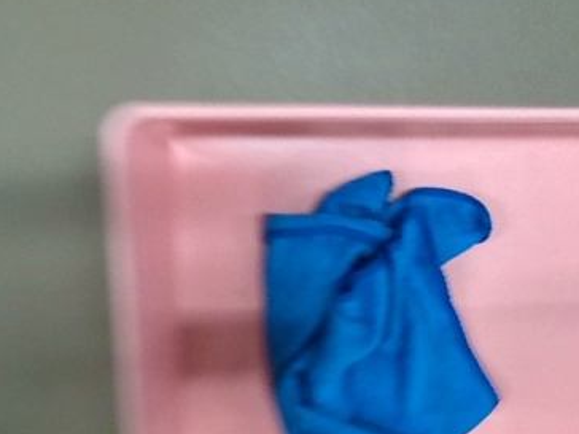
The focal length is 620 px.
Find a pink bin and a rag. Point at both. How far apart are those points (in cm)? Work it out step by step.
Pink bin: pixel (126, 329), depth ≈ 25.2 cm
Rag: pixel (373, 344), depth ≈ 32.6 cm
Offset across the image ≈ 11.1 cm
Depth offset = 32.6 - 25.2 = 7.4 cm
Straight-line distance = √(offset across the image² + depth offset²) = √(11.1² + 7.4²) = 13.3 cm
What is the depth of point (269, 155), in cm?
33.5
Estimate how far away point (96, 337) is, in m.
0.349
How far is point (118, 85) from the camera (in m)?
0.323
